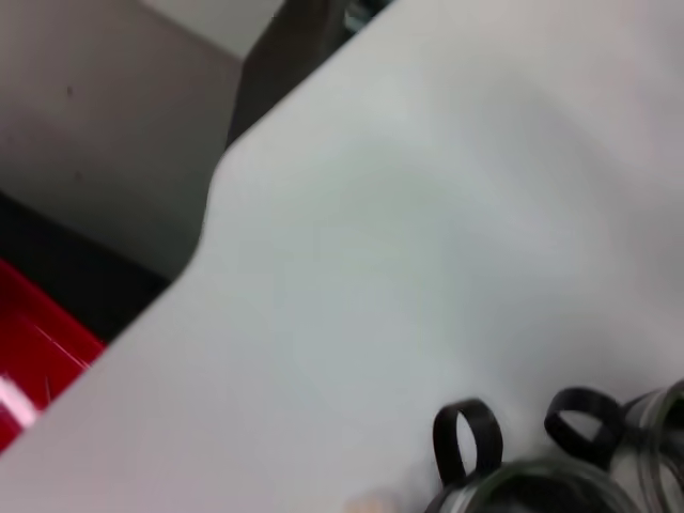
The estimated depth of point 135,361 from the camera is 22.3 cm.
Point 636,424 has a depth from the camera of 23.3 cm.
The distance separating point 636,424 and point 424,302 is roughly 8.8 cm.
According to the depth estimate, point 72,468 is 20.4 cm from the camera.
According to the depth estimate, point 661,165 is 33.3 cm from the camera.
